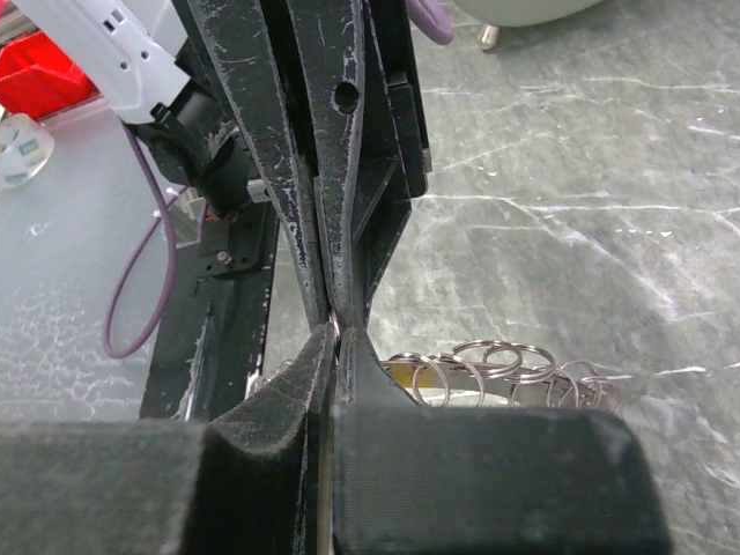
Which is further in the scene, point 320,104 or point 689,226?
point 689,226

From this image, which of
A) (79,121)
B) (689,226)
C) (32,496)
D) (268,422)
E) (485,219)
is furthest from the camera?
(79,121)

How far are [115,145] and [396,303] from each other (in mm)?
514

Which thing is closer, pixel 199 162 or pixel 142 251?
pixel 199 162

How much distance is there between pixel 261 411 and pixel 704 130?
1.433 ft

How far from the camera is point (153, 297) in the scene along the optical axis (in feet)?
1.674

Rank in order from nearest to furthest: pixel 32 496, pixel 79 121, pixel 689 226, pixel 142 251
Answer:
1. pixel 32 496
2. pixel 689 226
3. pixel 142 251
4. pixel 79 121

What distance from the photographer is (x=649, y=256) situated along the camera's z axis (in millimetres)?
357

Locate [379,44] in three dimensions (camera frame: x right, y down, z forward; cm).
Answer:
(0.3, -7.6, 16.3)

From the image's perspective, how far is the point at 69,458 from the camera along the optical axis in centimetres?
3.2

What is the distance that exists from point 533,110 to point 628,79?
82 mm

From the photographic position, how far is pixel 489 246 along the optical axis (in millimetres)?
406

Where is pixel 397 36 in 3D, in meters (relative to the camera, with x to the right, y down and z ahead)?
(0.009, -0.080, 0.166)

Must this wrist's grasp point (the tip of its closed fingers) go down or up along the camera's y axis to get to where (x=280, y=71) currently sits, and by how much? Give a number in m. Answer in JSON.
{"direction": "up", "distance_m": 0.081}

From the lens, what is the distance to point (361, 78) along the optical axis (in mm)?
147

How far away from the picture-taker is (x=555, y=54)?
48.6 centimetres

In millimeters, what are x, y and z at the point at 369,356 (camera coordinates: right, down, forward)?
(0, 18, 114)

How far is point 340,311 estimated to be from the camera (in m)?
0.156

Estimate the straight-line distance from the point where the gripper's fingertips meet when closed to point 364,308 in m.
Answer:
0.018

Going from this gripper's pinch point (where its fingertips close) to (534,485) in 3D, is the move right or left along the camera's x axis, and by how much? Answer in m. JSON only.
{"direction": "right", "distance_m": 0.018}

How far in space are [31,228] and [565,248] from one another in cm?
66.8

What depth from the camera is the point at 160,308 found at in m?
0.427

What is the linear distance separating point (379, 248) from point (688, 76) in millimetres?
387

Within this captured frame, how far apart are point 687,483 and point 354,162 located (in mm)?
273

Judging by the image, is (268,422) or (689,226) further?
(689,226)

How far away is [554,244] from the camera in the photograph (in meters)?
0.387

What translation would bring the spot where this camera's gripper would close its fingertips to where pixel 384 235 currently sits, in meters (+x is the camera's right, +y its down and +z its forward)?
(0.013, -0.034, 0.040)
